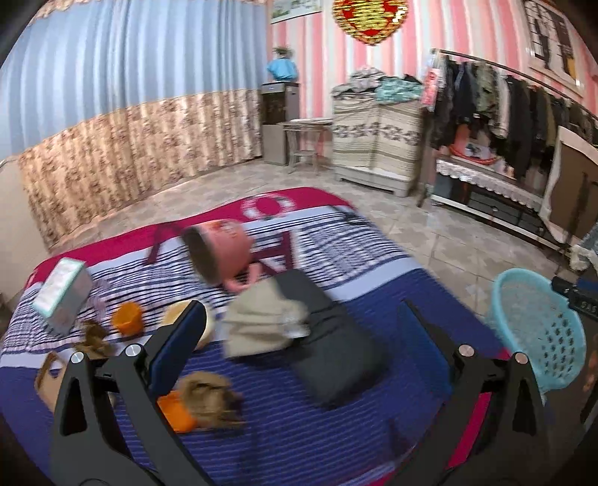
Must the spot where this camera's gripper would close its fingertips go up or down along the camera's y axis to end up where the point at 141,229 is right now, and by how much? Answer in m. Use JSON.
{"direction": "up", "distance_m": 0.049}

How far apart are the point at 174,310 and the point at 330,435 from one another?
201 millimetres

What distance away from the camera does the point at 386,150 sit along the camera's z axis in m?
1.72

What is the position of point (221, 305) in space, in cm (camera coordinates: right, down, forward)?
(-8.8, 7.7, 24.4)

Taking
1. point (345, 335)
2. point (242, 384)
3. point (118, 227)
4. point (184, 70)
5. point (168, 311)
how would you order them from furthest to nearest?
point (184, 70) > point (118, 227) > point (168, 311) > point (345, 335) > point (242, 384)

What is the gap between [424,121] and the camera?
1.50 meters

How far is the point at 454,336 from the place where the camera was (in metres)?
0.20

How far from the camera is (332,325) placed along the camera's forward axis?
8.28 inches

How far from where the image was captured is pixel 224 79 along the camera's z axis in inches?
81.83

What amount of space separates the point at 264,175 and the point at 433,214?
168.9 cm

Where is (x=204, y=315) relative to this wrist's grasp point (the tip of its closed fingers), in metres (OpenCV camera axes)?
(-0.045, 0.003, -0.030)

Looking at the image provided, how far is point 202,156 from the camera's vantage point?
7.697ft

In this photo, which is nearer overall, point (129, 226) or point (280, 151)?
point (129, 226)

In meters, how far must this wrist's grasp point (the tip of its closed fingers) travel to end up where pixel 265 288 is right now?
0.12

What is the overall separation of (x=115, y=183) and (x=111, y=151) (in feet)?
1.04

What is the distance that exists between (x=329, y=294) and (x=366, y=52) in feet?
8.37

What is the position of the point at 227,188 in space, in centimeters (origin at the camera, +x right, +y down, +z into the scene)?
(-66.9, -46.0, 205.7)

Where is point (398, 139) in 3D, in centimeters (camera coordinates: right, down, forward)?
(80.8, -79.1, 161.6)

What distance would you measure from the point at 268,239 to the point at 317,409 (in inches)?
9.78

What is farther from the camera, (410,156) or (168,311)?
(410,156)

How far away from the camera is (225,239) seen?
0.25 meters

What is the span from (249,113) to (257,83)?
0.43 meters

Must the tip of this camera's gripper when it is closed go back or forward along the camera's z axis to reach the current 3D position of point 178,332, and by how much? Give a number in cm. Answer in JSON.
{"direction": "back", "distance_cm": 5.4}

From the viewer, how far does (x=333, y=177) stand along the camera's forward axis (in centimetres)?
223.6

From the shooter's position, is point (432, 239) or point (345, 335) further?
point (432, 239)

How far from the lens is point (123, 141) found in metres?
1.55

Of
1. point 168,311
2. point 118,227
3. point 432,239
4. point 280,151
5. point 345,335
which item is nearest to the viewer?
point 345,335
